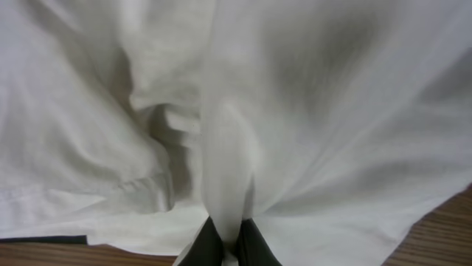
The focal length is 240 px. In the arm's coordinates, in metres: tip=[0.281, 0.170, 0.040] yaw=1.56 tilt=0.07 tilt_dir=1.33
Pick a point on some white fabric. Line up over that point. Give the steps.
White fabric: pixel (318, 92)
Going straight down, the gripper lands at: (228, 162)
Gap right in the picture ≈ 0.048 m
Gap up in the picture ≈ 0.039 m
Picture right, in the arm's axes = (cos(yaw), sin(yaw)) = (cos(1.56), sin(1.56)) = (0.011, 1.000)
Picture up, in the arm's axes = (-sin(yaw), cos(yaw)) = (-1.000, 0.011)
Move = gap right · picture right + gap up · picture up = 0.048 · (0.011, 1.000) + 0.039 · (-1.000, 0.011) = (-0.038, 0.048) m
Target = tip + move = (0.281, 0.170) + (-0.038, 0.048) = (0.243, 0.218) m
Distance to move = √((-0.038)² + 0.048²) = 0.061 m
Lined up before the move (within 0.02 m)? 0.061 ≥ 0.02, so no
